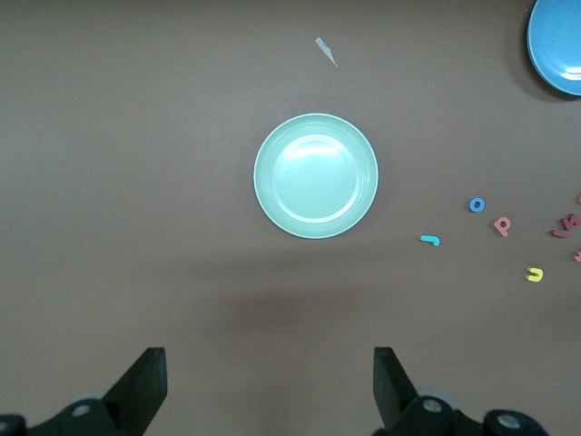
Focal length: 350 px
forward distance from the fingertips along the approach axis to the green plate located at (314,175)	422 millimeters.
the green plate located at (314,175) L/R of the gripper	Right.
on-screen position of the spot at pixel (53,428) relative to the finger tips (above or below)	Below.
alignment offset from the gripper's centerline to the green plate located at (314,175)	44 millimeters right; 101 millimeters up.
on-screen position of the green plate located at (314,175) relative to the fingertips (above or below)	Above.
